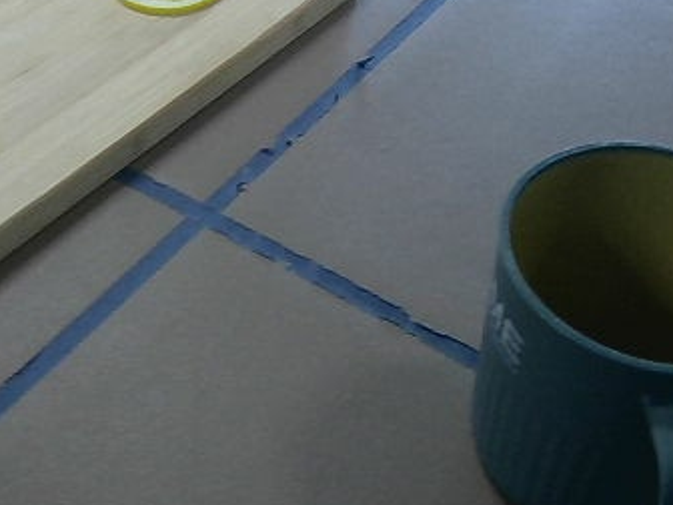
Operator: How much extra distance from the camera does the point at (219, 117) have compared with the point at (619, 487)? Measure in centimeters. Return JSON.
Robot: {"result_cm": 17.1}
